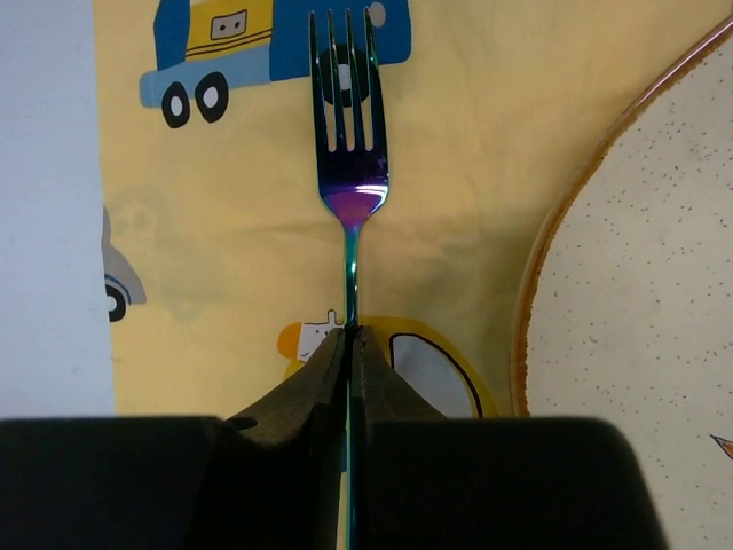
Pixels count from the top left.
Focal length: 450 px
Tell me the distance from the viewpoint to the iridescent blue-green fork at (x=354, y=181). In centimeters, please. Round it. 14
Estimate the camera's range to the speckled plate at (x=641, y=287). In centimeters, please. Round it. 11
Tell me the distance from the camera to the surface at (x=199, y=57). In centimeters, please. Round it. 17
